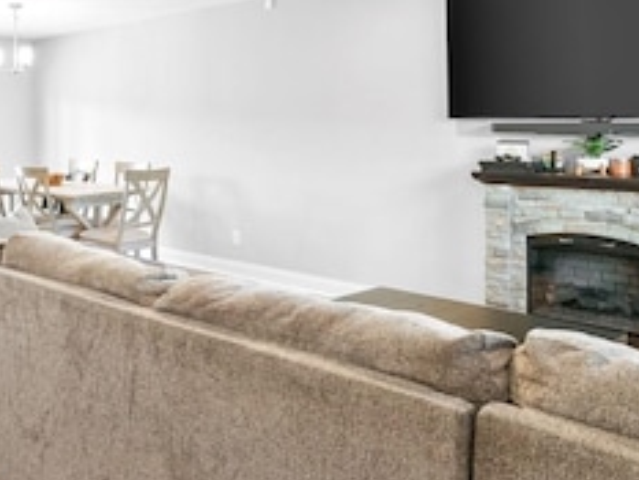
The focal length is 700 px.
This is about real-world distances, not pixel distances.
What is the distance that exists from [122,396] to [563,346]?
1022 millimetres

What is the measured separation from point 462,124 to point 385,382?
13.3ft

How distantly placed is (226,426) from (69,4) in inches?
205

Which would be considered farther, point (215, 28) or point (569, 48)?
point (215, 28)

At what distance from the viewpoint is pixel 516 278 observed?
5.06 meters

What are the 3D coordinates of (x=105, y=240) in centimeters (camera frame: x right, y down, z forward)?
(-173, 2, 556)

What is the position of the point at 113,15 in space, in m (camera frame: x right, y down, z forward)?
(-1.99, -2.21, 6.49)

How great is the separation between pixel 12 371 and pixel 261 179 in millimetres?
4236

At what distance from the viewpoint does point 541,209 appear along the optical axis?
16.2 feet

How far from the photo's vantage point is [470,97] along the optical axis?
5153mm

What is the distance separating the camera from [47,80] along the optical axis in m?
7.91

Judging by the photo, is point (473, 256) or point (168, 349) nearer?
point (168, 349)

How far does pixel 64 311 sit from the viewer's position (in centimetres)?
197

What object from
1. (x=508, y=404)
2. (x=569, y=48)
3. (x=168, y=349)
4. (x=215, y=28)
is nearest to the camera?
(x=508, y=404)

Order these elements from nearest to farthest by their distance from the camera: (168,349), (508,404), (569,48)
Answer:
(508,404), (168,349), (569,48)

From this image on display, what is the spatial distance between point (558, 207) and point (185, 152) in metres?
3.28

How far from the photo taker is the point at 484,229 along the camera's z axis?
17.2ft

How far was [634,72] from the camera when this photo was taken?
4.70 meters

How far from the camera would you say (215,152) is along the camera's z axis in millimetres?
6553

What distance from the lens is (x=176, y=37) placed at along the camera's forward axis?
664 centimetres

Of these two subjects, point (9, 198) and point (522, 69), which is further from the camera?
point (9, 198)

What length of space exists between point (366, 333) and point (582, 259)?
3770 millimetres

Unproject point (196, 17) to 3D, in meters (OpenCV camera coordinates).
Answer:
(-1.16, -2.12, 6.49)
